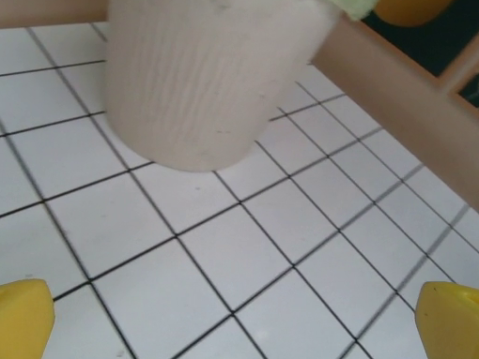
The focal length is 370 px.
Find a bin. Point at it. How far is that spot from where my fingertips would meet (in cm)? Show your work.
Where the fingertips would meet: pixel (234, 299), depth ≈ 9.4 cm
Bin: pixel (215, 35), depth ≈ 31.7 cm
Forward = object depth - fingertip depth = 31.7 - 9.4 = 22.3 cm
Right of the fingertips ≈ -1.3 cm
Down from the fingertips ≈ -14.5 cm
Total distance = √(forward² + right² + down²) = √(22.3² + (-1.3)² + (-14.5)²) = 26.6 cm
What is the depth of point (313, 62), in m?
0.847
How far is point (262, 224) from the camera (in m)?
0.455
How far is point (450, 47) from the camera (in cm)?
65.1
